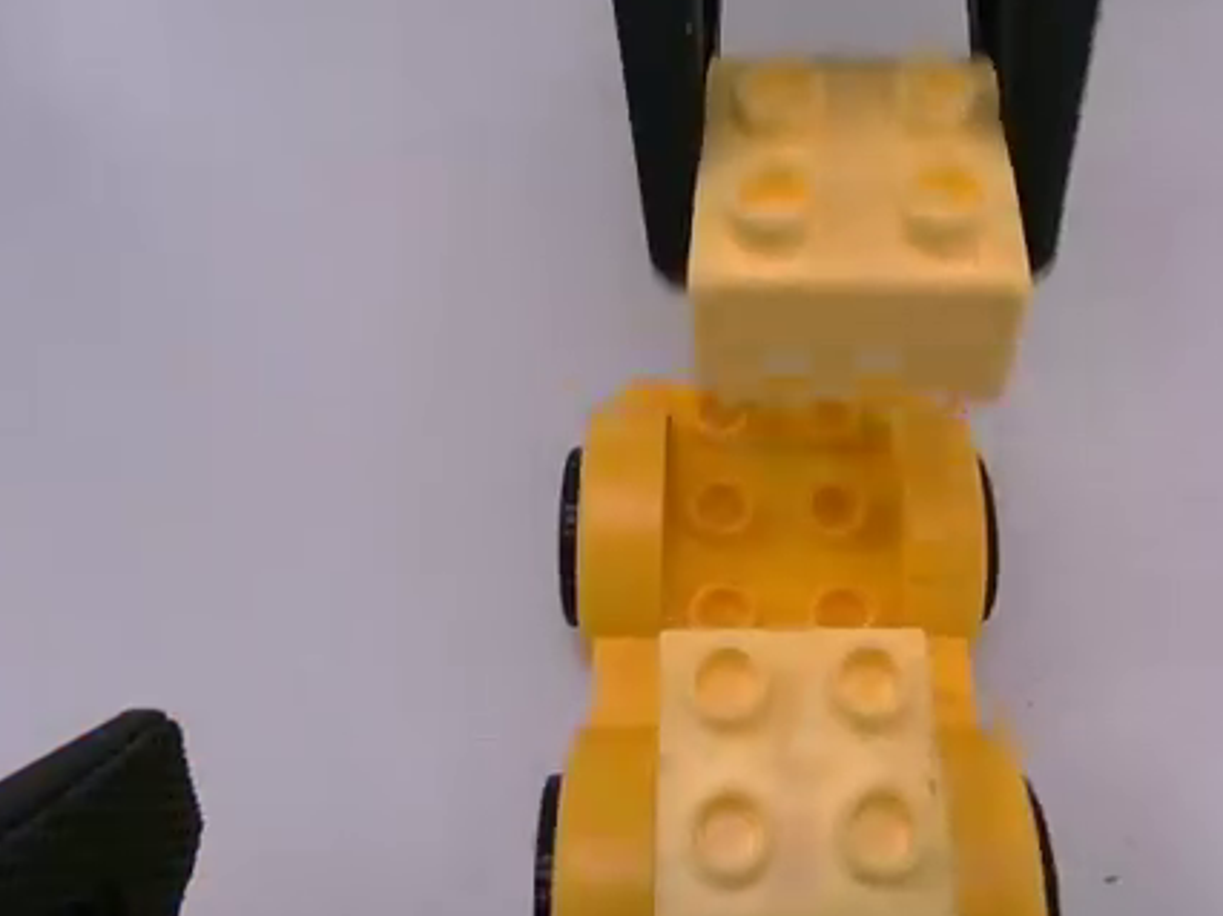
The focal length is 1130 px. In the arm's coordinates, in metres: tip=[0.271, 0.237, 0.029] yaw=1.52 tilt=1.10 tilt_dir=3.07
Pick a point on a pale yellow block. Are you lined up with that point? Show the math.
Pale yellow block: pixel (805, 860)
Going straight down, the gripper lands at: (720, 854)
Gap right in the image ~ 0.008 m
Gap up in the image ~ -0.001 m
Image right, in the arm's axes = (cos(yaw), sin(yaw)) = (cos(1.52), sin(1.52)) = (0.051, 0.999)
Image up, in the arm's axes = (-sin(yaw), cos(yaw)) = (-0.999, 0.051)
Move = gap right * image right + gap up * image up = 0.008 * (0.051, 0.999) + (-0.001) * (-0.999, 0.051) = (0.001, 0.008) m
New position = tip + move = (0.271, 0.237) + (0.001, 0.008) = (0.272, 0.245) m
Distance to move = sqrt(0.001**2 + 0.008**2) = 0.008 m
Lined up (within 0.02 m)? 0.008 < 0.02, so yes
